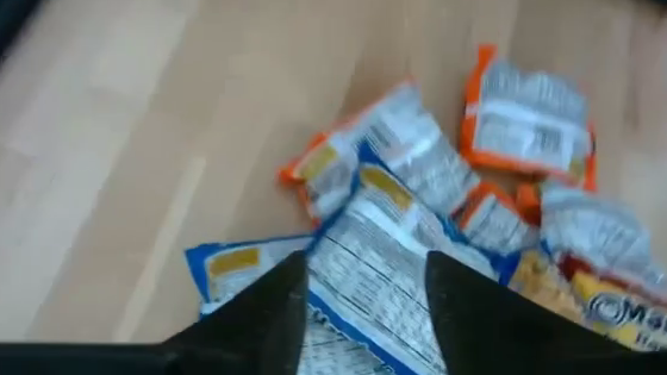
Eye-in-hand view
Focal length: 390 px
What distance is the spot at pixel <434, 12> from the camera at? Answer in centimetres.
38.1 cm

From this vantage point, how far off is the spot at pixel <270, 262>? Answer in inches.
9.4 in

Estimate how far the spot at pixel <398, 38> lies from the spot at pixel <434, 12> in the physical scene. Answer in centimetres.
5.4 cm

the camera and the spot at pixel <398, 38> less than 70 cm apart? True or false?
true

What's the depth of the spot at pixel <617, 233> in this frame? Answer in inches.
11.4 in

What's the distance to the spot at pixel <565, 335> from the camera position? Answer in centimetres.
6.1 cm

